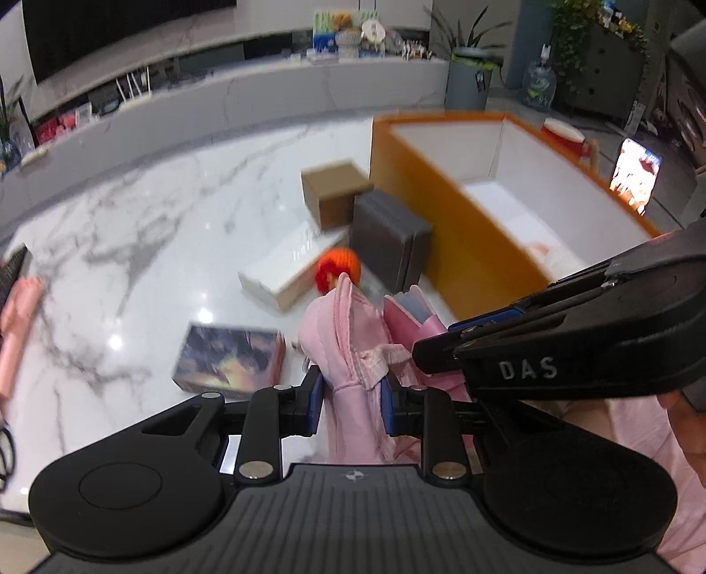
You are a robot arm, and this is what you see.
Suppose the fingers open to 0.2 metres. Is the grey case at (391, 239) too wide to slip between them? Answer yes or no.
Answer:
no
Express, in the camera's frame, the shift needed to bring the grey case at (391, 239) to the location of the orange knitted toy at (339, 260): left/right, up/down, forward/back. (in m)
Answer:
left by 0.043 metres, down by 0.016 metres, forward by 0.010 metres
